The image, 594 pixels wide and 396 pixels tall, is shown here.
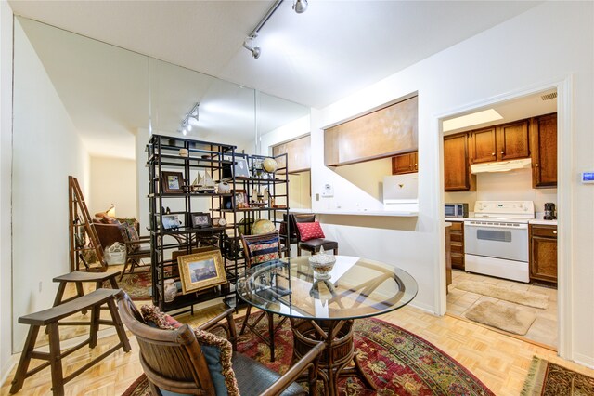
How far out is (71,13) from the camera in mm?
1922

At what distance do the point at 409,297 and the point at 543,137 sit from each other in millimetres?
3930

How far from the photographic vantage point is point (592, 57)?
170 centimetres

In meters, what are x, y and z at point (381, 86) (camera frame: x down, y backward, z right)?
(-1.45, -3.03, 1.11)

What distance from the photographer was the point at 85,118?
9.69 ft

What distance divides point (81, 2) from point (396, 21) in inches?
102

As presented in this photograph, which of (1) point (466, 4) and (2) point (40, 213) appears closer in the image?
(1) point (466, 4)

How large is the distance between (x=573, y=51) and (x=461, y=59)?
0.78 metres

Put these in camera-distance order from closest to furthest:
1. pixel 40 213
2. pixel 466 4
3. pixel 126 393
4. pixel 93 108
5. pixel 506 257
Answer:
pixel 126 393
pixel 466 4
pixel 40 213
pixel 93 108
pixel 506 257

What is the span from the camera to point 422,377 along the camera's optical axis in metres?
1.63

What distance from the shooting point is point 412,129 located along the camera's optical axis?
279 centimetres

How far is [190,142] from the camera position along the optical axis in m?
2.56

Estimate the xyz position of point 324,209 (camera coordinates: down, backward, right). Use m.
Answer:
(0.20, -3.98, 0.47)

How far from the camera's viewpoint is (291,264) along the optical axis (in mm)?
2273

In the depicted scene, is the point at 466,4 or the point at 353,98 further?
the point at 353,98

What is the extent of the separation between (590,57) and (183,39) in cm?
337

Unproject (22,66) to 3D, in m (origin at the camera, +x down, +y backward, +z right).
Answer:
(-1.14, -2.01, -2.38)

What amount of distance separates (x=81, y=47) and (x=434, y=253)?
420cm

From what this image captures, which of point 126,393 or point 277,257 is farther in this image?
point 277,257

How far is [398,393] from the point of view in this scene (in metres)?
1.50

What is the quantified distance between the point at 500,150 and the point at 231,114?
4372 millimetres

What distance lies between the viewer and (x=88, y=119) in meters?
2.97

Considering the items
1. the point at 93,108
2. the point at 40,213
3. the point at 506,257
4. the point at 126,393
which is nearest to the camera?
the point at 126,393
